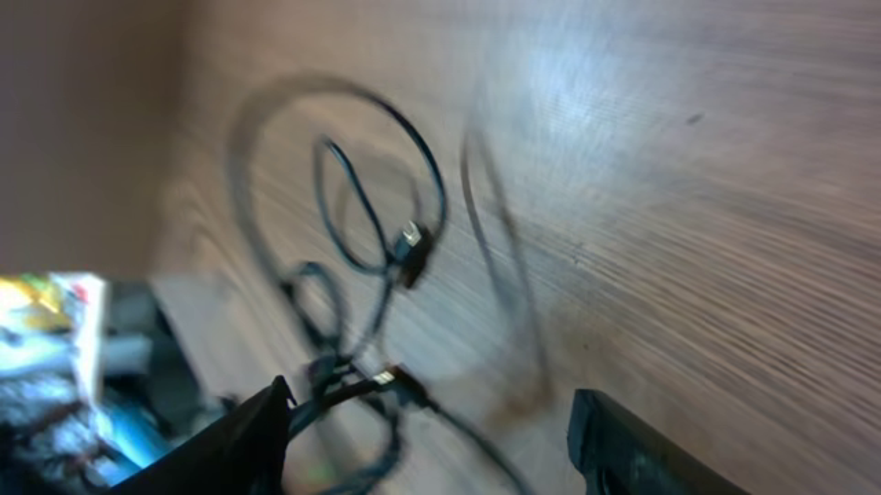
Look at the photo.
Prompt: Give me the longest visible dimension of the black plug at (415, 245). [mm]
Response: 46 millimeters

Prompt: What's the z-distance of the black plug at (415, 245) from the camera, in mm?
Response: 312 millimeters

